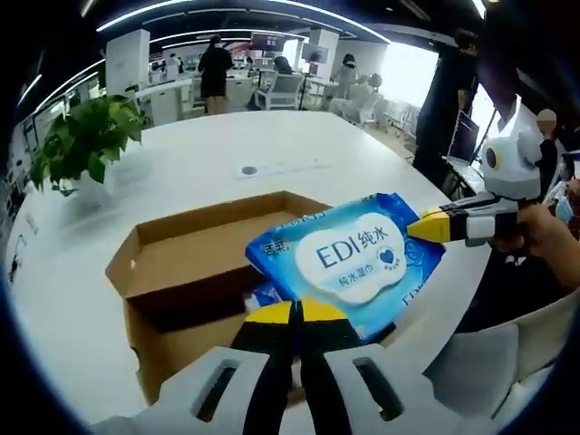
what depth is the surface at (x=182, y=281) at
About 0.182 m
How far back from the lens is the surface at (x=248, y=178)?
About 0.476 m
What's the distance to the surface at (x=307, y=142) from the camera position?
About 0.687 m
